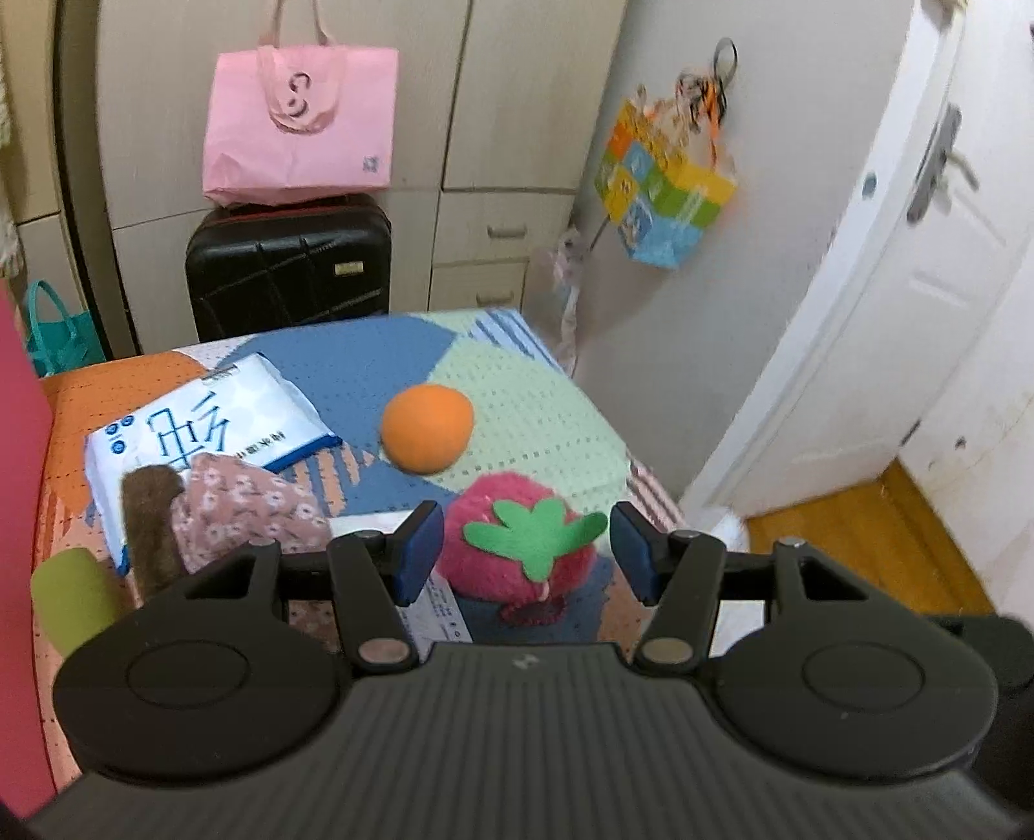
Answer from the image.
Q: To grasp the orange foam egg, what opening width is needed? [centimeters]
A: 4.2
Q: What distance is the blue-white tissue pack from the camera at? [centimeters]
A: 20.8
